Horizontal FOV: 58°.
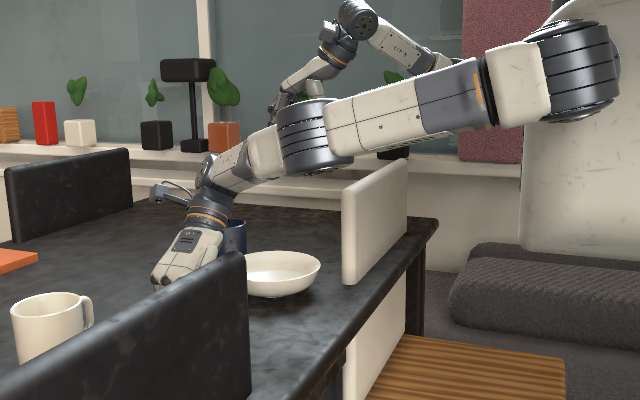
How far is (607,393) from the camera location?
1.531 meters

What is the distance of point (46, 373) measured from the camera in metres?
0.433

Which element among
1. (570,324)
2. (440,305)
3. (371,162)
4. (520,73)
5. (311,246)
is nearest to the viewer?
(520,73)

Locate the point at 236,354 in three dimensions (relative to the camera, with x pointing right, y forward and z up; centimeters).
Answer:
(-10.1, 70.0, -18.7)

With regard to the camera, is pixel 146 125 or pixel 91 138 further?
pixel 91 138

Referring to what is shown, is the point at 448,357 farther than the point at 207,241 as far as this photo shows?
Yes

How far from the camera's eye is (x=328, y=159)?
2.055 ft

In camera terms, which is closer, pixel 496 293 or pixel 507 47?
pixel 507 47

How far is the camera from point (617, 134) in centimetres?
60.5

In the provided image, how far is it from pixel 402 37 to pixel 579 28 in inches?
20.96

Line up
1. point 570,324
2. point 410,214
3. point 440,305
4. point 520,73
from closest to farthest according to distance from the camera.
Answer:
point 520,73, point 570,324, point 440,305, point 410,214

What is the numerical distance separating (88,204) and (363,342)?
920mm

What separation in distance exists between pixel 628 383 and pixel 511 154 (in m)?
0.766

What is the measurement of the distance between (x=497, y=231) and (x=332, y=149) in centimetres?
170.0

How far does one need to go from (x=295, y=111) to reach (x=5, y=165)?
2.681m

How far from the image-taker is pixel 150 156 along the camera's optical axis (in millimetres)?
2493

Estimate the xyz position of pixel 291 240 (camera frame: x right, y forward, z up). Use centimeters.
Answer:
(-7.0, 143.1, -10.0)

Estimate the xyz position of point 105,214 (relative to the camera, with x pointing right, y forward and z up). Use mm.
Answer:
(-636, 1716, -43)

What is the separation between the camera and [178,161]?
8.042 feet

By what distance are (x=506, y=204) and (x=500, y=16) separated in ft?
2.247

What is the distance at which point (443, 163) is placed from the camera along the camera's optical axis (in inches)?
79.80

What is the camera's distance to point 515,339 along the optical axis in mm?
1702

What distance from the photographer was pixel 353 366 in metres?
1.160
